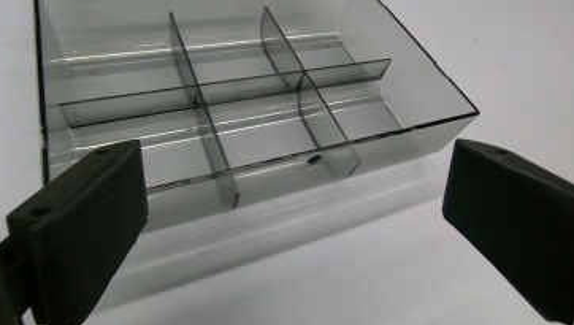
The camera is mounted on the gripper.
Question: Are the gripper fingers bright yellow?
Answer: No, the gripper fingers are black.

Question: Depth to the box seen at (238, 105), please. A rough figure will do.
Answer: Somewhere near 8 in.

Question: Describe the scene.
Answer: A transparent, smoky-grey plastic tray with dividers sits on a pale, plain surface. Two black gripper fingers reach in from the lower left and right. The tray's compartments look empty.

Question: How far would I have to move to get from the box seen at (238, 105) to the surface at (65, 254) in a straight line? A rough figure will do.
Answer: My estimate is 6 in.

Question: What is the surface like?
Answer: A plain, pale white or light grey surface.

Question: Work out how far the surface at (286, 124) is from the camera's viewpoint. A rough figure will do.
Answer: Looks like 8 in.

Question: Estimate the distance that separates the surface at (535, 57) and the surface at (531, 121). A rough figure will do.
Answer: About 3 in apart.

